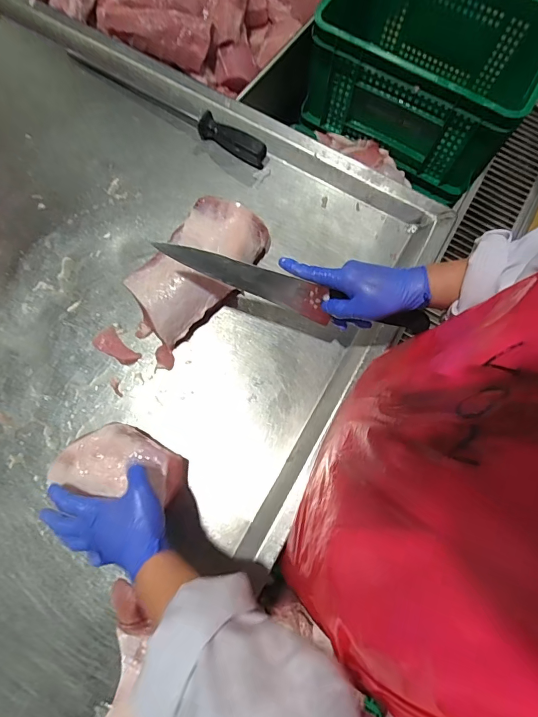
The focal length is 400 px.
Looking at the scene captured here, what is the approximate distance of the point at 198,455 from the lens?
573mm

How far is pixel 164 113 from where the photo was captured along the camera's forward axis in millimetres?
682

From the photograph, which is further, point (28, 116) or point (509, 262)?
point (28, 116)

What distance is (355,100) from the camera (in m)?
0.992

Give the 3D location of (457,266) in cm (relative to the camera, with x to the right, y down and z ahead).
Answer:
(20.9, -10.2, 44.1)

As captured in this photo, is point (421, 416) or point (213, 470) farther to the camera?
point (213, 470)

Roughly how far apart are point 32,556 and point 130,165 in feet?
2.008

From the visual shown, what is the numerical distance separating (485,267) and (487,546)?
1.067 feet

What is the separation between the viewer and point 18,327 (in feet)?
1.994

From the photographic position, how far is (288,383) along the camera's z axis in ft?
1.943

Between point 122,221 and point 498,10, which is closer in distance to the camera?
point 122,221

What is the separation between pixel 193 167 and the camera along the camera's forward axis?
671 mm

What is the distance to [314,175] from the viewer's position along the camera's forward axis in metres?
0.668

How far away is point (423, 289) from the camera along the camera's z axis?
0.454 metres

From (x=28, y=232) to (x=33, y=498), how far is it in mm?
411

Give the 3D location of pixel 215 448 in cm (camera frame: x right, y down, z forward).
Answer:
(-7.7, 13.0, 57.5)

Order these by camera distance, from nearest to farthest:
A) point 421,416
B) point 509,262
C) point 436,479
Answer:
1. point 436,479
2. point 421,416
3. point 509,262

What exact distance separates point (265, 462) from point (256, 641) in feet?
0.826

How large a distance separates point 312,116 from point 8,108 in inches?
29.39

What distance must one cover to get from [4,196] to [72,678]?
0.712 metres

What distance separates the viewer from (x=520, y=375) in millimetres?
235

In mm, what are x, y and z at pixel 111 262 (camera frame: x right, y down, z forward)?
(-251, -153, 635)

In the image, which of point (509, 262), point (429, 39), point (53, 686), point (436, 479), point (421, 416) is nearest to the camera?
point (436, 479)
